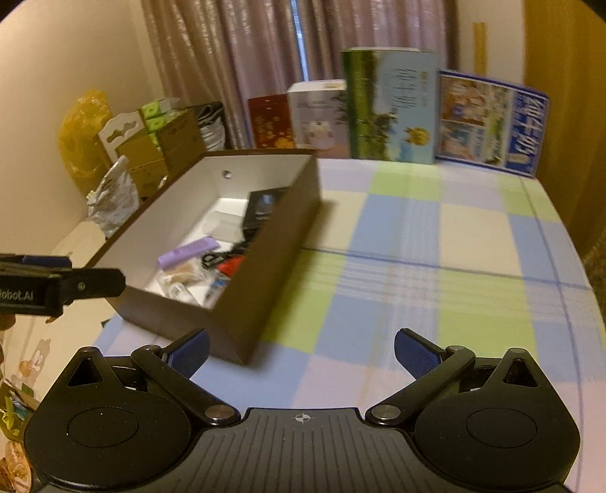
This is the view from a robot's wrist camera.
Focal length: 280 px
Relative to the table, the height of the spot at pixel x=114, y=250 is 103 mm.
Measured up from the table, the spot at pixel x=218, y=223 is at 32 mm.
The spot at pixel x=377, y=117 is 112 mm above the table.
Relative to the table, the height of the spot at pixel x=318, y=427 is 240 mm.
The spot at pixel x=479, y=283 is 0 mm above the table.
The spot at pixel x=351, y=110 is 128 mm above the table.
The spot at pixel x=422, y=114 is 124 mm above the table.
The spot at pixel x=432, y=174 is 0 mm above the table.
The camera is 302 mm above the table.
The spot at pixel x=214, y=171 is 74 mm above the table.
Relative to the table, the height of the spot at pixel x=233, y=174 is 66 mm.
